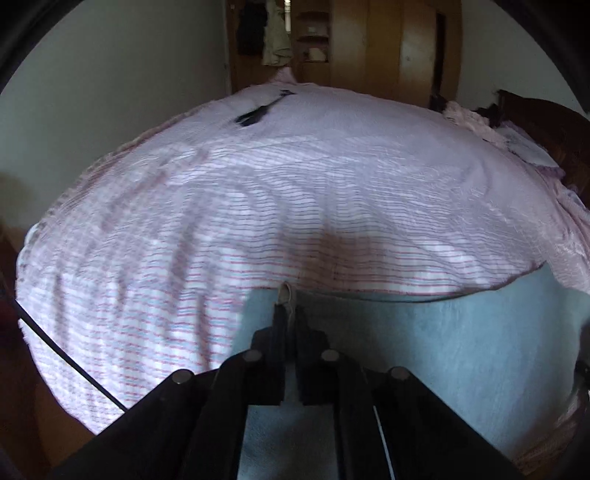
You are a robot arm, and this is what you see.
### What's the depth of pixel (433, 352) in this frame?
11.8 cm

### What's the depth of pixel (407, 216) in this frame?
23.4 cm

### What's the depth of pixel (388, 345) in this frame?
12.7 cm

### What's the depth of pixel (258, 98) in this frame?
70.1 cm

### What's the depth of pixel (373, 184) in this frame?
27.9 cm

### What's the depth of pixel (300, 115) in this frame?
51.0 cm

